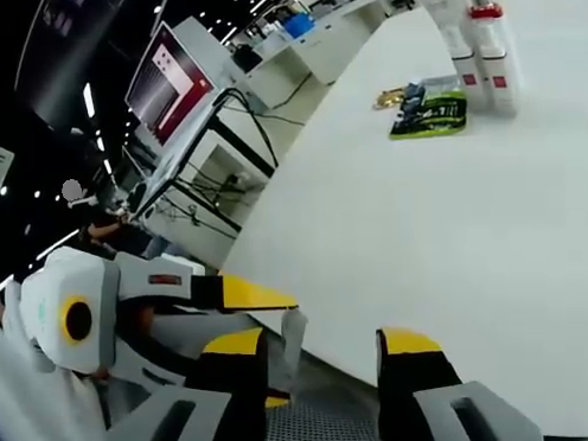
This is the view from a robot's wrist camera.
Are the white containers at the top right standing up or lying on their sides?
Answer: Standing up
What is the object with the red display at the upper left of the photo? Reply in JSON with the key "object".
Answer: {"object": "screen"}
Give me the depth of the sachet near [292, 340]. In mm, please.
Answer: 143
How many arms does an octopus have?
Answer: An octopus has eight arms.
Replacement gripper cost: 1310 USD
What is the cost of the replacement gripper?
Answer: The replacement gripper costs 1310 USD.
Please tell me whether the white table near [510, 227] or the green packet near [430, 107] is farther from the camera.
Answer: green packet
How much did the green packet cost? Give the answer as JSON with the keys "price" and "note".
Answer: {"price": null, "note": "The photo can't show what the packet cost."}
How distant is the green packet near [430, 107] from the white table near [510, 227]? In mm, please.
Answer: 221
